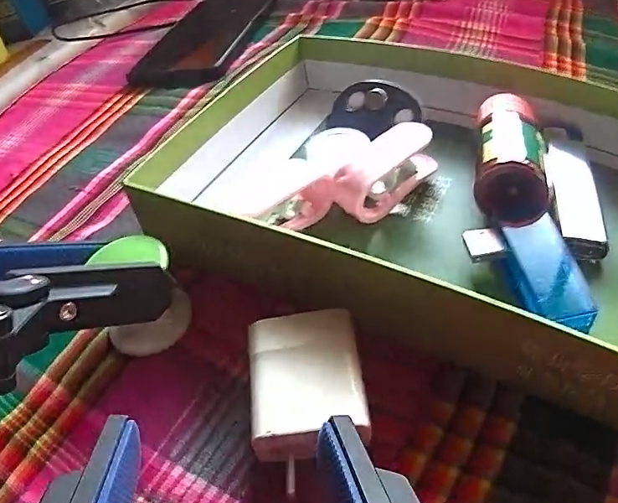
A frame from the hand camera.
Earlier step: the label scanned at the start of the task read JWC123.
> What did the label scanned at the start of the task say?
It read JWC123.
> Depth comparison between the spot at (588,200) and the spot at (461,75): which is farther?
The spot at (461,75)
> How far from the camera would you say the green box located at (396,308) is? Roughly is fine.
Approximately 6 inches
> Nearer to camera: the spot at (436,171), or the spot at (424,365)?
The spot at (424,365)
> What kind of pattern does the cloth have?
The cloth has a bright plaid pattern of crossing stripes.
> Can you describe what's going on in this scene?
A shallow green box holding a few small items, including a pink clip, a small red cylinder and a blue USB-like stick, sits on a colourful cloth. In front of it are a white plug adapter and a small white container with a green top, close to the gripper. A dark, flat device lies on the cloth behind the box.
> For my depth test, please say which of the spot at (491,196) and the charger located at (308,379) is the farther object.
The spot at (491,196)
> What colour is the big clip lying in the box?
The clip is pale pink.
